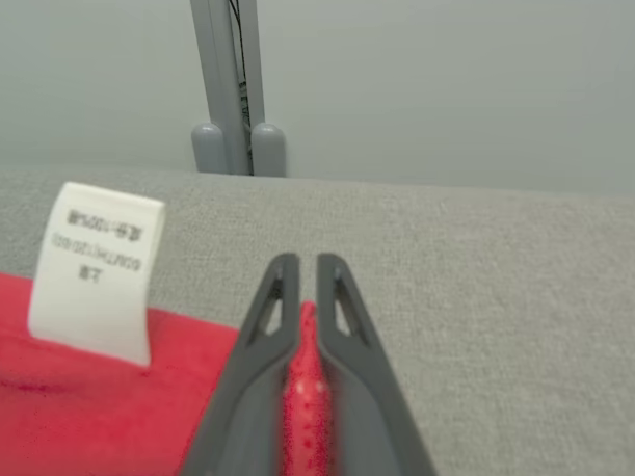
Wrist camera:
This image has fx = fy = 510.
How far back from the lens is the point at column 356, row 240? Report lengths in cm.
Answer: 25.8
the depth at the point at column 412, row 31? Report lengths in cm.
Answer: 50.3
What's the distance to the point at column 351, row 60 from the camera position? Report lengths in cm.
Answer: 53.1
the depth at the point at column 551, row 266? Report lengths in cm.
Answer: 24.6
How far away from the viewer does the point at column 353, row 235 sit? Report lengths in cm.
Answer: 26.1
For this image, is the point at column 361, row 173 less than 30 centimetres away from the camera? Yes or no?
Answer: No.
